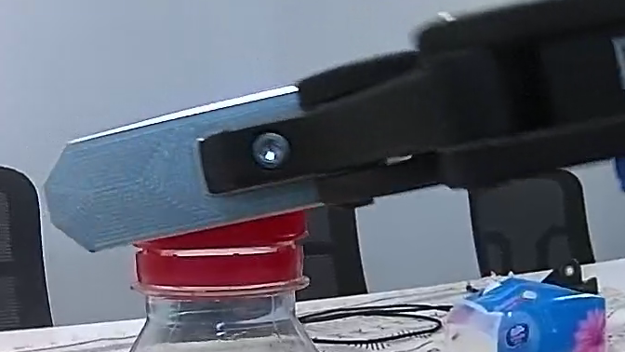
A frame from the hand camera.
<question>The blue tissue box seen at (x=520, y=329) stays put; if you carried the red cap seen at (x=257, y=253) there, would you move it right or left across the image?
a) right
b) left</question>
<answer>a)</answer>
<question>Against the red cap seen at (x=257, y=253), is the blue tissue box seen at (x=520, y=329) down or up in the picture?
a) up
b) down</question>
<answer>b)</answer>
<question>is the blue tissue box seen at (x=520, y=329) farther from the camera than the red cap seen at (x=257, y=253) or closer? pick one please
a) closer
b) farther</question>
<answer>b)</answer>
